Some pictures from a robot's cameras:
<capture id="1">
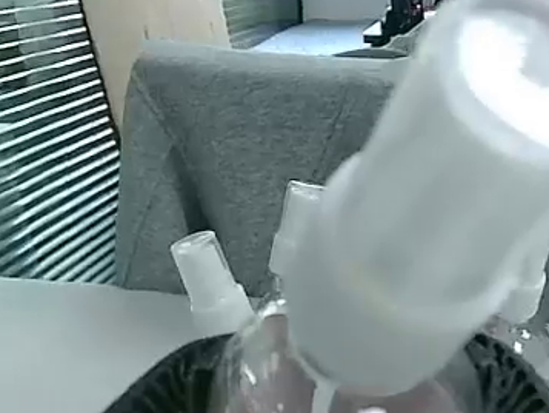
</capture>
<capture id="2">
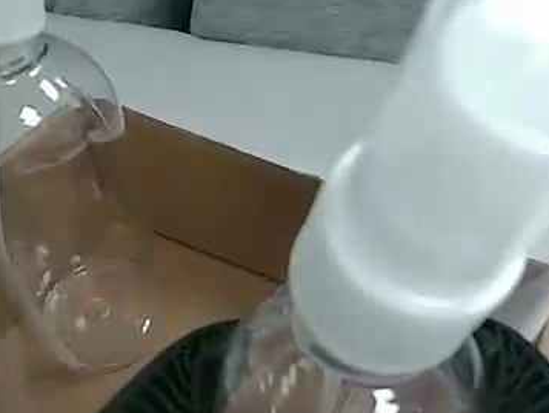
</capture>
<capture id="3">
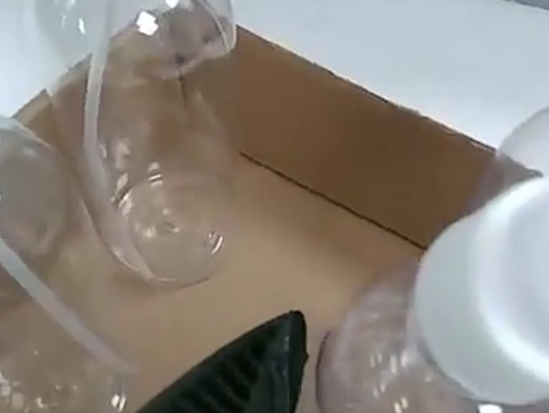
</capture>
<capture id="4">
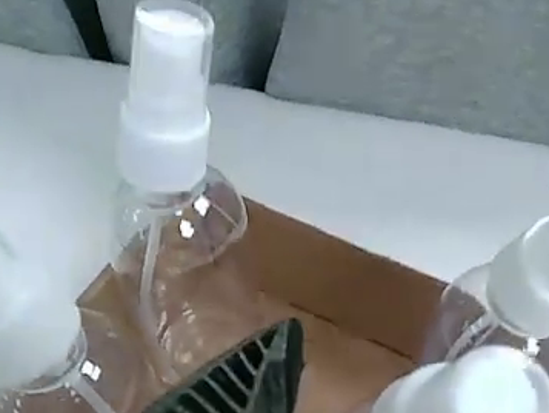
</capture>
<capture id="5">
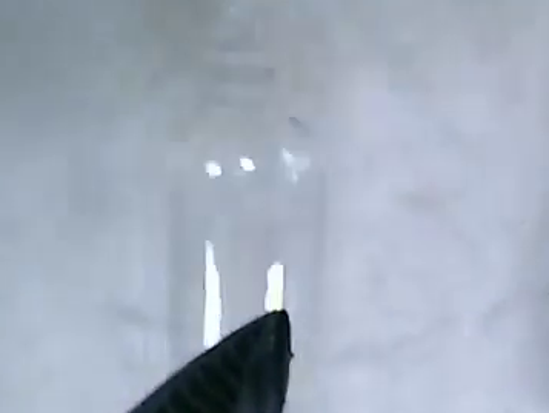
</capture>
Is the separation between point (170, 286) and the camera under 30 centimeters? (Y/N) Y
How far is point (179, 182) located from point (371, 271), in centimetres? 5.8 centimeters
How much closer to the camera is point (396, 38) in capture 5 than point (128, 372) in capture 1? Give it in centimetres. 28.6 centimeters
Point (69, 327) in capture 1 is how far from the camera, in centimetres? 53.2 centimeters
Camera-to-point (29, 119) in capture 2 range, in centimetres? 15.1 centimeters
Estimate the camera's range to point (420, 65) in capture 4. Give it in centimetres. 31.1 centimeters
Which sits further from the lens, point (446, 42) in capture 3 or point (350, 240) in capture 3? Point (446, 42) in capture 3
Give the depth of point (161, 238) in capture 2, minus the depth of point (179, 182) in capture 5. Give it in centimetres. 6.5 centimeters
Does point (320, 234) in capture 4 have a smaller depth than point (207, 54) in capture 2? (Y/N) Y
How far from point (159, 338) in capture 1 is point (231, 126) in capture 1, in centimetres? 15.9 centimeters
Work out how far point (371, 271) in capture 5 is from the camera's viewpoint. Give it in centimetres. 19.2 centimeters
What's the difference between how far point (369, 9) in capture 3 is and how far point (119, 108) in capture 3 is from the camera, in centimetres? 13.0 centimeters
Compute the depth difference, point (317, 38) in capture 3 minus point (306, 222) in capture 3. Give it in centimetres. 5.3 centimeters
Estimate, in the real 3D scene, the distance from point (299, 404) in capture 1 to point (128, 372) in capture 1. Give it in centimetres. 38.8 centimeters
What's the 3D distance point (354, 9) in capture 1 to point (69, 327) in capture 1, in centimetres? 184.5 centimeters
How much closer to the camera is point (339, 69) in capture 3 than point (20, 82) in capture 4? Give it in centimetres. 11.6 centimeters
